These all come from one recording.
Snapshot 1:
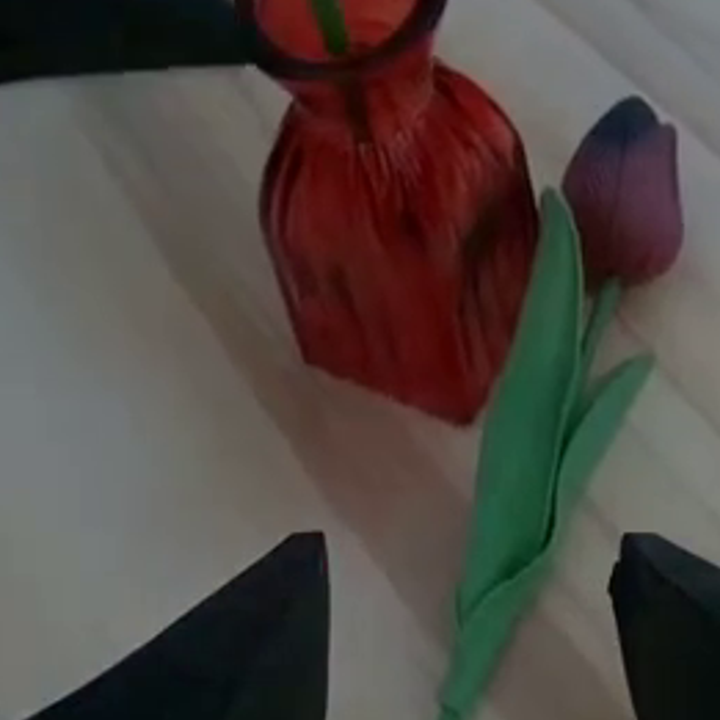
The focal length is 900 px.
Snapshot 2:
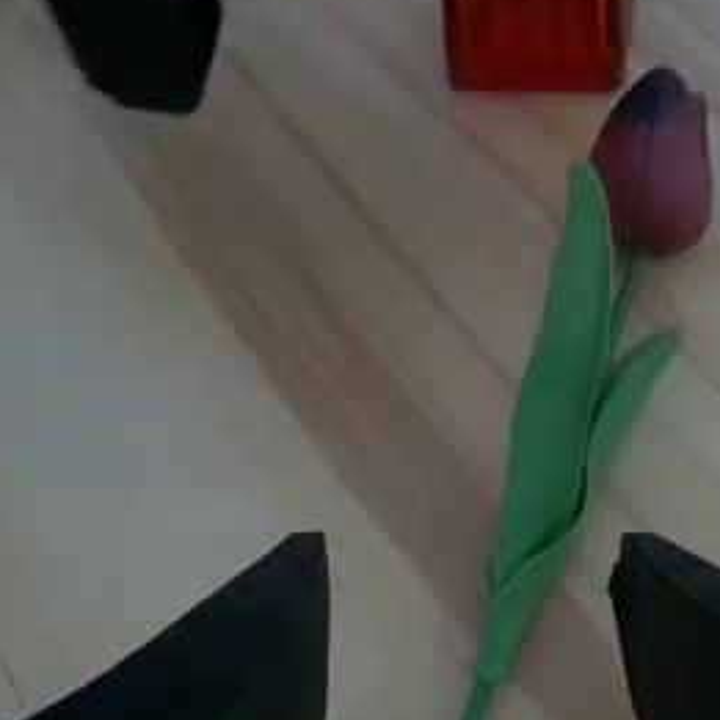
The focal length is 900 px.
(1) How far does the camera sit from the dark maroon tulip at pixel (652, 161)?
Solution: 22 cm
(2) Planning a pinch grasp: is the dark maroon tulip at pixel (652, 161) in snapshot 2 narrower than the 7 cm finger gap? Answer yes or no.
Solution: yes
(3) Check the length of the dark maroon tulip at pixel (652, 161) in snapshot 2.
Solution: 5 cm
